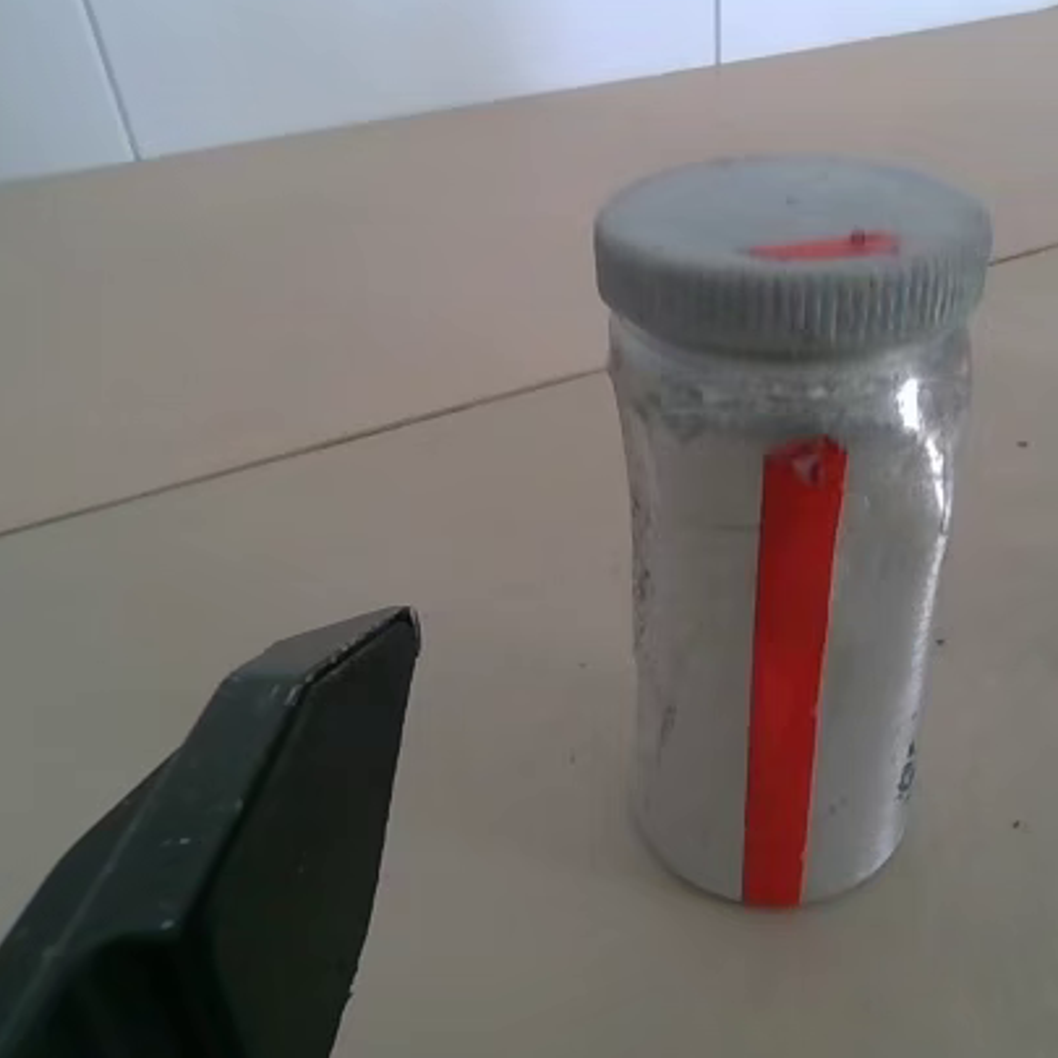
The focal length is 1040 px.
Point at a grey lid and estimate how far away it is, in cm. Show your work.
Location: (740, 254)
Edges: (596, 257), (988, 257)
Size in pixels = 988 − 596 = 392 px
Actual size ≈ 4.7 cm
Distance = focal length × actual size / size in pixels = 1040 × 4.7 / 392 = 12.5 cm
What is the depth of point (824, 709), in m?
0.151
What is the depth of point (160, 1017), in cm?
6.1
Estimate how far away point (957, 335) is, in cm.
12.9
